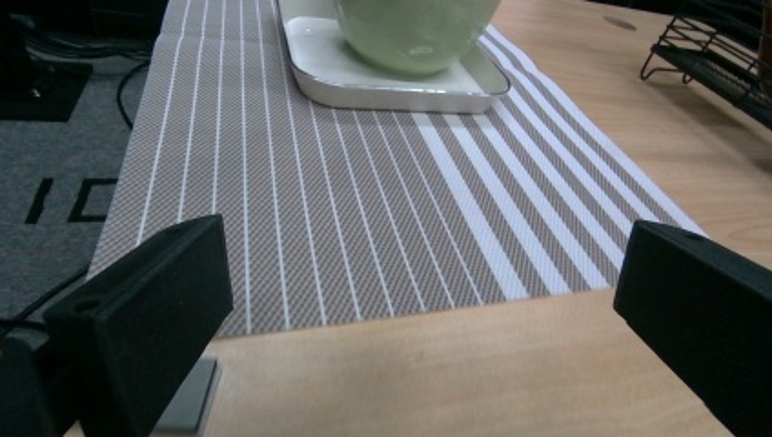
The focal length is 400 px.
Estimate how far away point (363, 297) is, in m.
0.15
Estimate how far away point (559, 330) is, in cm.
16.1
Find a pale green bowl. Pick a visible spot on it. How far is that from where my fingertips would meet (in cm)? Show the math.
Where the fingertips would meet: at (419, 245), depth ≈ 11.4 cm
Pale green bowl: at (410, 35), depth ≈ 24.5 cm
Ahead = object depth - fingertip depth = 24.5 - 11.4 = 13.1 cm
Right of the fingertips ≈ 0.6 cm
Down from the fingertips ≈ -12.2 cm
Total distance = √(ahead² + right² + down²) = √(13.1² + 0.6² + (-12.2)²) = 17.9 cm
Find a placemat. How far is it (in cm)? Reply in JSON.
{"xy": [401, 213], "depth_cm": 19.0}
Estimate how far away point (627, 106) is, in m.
0.34
